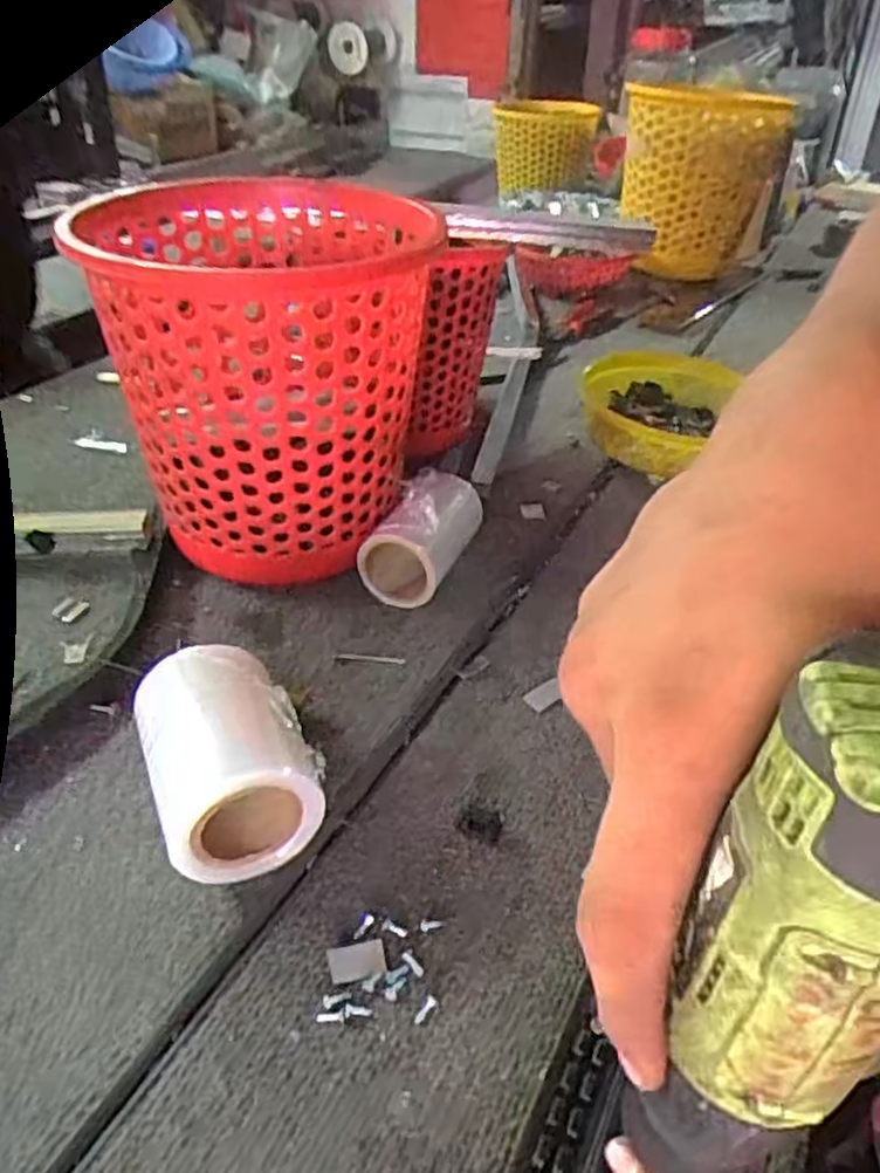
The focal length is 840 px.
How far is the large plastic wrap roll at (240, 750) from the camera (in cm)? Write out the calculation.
Edges: (228, 645), (228, 885)
Real size ≈ 12.7 cm
Size in the image = 885 - 645 = 240 px
Distance from the camera = focal length × real size / size in the image = 840 × 12.7 / 240 = 44.5 cm
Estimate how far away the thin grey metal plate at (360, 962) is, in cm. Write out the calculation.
Edges: (327, 969), (385, 956)
Real size ≈ 2.8 cm
Size in the image = √((385 - 327)² + (969 - 956)²) = 59 px
Distance from the camera = focal length × real size / size in the image = 840 × 2.8 / 59 = 39.9 cm
